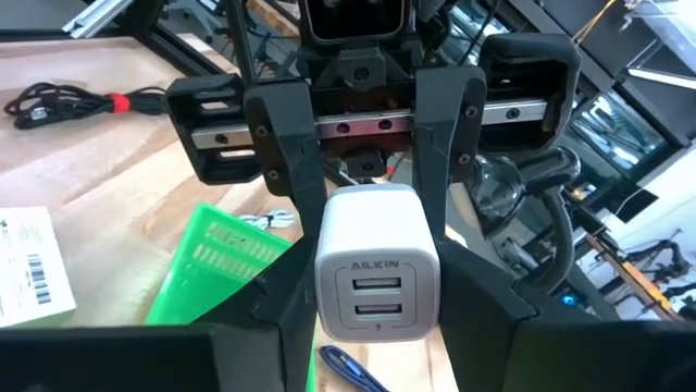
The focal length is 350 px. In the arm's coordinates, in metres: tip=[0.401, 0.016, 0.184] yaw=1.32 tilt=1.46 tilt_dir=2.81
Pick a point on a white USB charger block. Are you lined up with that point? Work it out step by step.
White USB charger block: pixel (375, 261)
Going straight down, the gripper lands at: (380, 253)
Gap right in the image ~ -0.011 m
Gap up in the image ~ -0.021 m
Image right, in the arm's axes = (cos(yaw), sin(yaw)) = (cos(1.32), sin(1.32)) = (0.248, 0.969)
Image up, in the arm's axes = (-sin(yaw), cos(yaw)) = (-0.969, 0.248)
Move = gap right * image right + gap up * image up = -0.011 * (0.248, 0.969) + (-0.021) * (-0.969, 0.248) = (0.018, -0.016) m
New position = tip + move = (0.401, 0.016) + (0.018, -0.016) = (0.419, 0.000) m
Length of the move = sqrt(0.018**2 + (-0.016)**2) = 0.024 m
Lined up (within 0.02 m)? 0.024 >= 0.02, so no
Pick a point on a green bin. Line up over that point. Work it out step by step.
Green bin: pixel (225, 252)
Going straight down, the gripper lands at: (380, 253)
Gap right in the image ~ -0.026 m
Gap up in the image ~ 0.166 m
Image right, in the arm's axes = (cos(yaw), sin(yaw)) = (cos(1.32), sin(1.32)) = (0.248, 0.969)
Image up, in the arm's axes = (-sin(yaw), cos(yaw)) = (-0.969, 0.248)
Move = gap right * image right + gap up * image up = -0.026 * (0.248, 0.969) + 0.166 * (-0.969, 0.248) = (-0.167, 0.016) m
New position = tip + move = (0.401, 0.016) + (-0.167, 0.016) = (0.234, 0.032) m
Length of the move = sqrt((-0.167)**2 + 0.016**2) = 0.168 m
Already lined up (within 0.02 m)? 0.168 >= 0.02, so no
